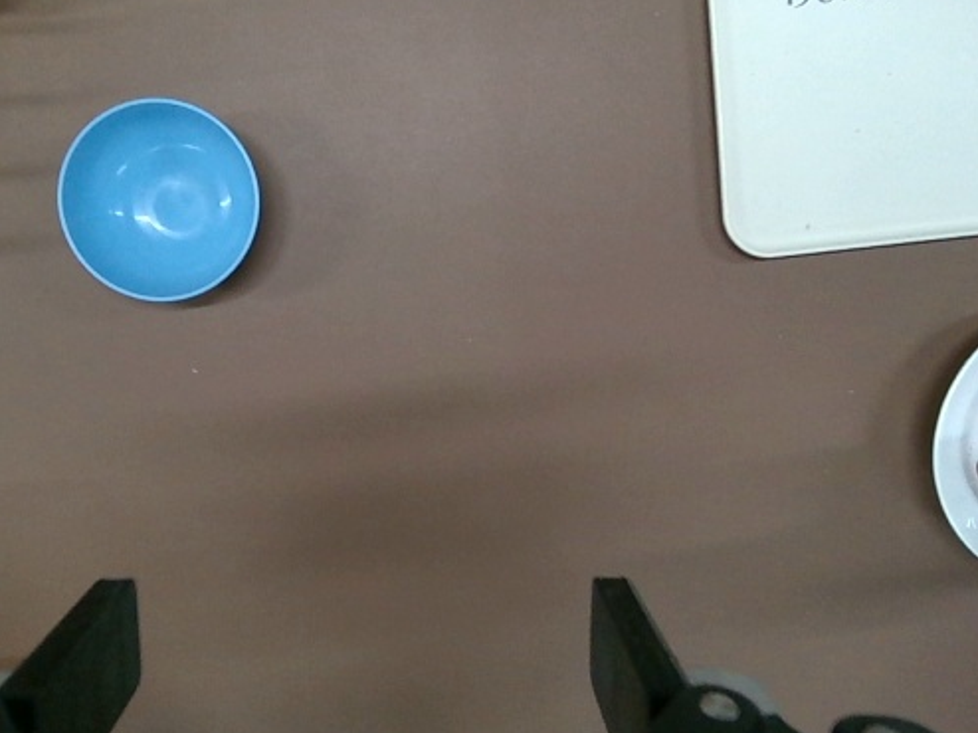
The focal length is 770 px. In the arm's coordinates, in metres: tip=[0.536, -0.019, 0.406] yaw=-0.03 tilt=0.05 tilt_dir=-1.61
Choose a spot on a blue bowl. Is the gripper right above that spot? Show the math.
Blue bowl: at (157, 181)
Spot straight below the gripper: (403, 313)
Offset right in the picture: about -0.173 m
Offset up in the picture: about 0.100 m
Picture right, in the arm's axes = (cos(yaw), sin(yaw)) = (cos(-0.03), sin(-0.03)) = (1.000, -0.030)
Picture up, in the arm's axes = (-sin(yaw), cos(yaw)) = (0.030, 1.000)
Move = offset right * picture right + offset up * picture up = -0.173 * (1.000, -0.030) + 0.100 * (0.030, 1.000) = (-0.170, 0.105) m
Target = tip + move = (0.536, -0.019) + (-0.170, 0.105) = (0.366, 0.086) m
Length of the move = sqrt((-0.170)^2 + 0.105^2) = 0.200 m
Lined up (within 0.02 m)? 0.200 >= 0.02, so no
